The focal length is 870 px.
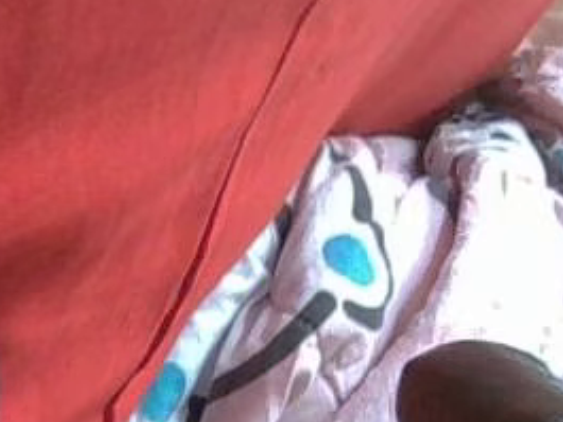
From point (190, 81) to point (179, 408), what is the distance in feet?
0.803

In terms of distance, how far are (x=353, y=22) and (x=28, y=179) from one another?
88 millimetres

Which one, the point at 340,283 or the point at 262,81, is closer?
the point at 262,81

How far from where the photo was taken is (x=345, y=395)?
1.177ft

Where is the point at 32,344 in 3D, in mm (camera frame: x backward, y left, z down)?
(-128, 38, 20)

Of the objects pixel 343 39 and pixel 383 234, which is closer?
pixel 343 39

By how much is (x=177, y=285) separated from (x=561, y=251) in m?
0.342

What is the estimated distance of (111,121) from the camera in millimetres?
108

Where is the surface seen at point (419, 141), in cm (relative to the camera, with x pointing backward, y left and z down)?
(-65.3, -9.6, -4.8)

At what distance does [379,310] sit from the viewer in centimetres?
38.4

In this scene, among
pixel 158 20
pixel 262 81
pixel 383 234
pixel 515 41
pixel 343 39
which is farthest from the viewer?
pixel 515 41

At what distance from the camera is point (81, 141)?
0.104m

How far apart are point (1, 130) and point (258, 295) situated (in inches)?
11.22

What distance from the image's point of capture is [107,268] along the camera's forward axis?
133 mm

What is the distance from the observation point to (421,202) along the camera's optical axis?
1.561 feet

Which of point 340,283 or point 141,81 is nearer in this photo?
point 141,81

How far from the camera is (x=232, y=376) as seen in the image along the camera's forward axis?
0.349 meters

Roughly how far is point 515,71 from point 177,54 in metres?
0.678

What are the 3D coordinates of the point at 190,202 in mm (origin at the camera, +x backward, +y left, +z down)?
(-149, 16, -1)

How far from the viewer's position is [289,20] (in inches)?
5.36

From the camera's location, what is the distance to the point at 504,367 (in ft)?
0.306

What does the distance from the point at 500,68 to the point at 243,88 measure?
61.4 cm

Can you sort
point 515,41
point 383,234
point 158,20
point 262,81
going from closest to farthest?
point 158,20, point 262,81, point 383,234, point 515,41
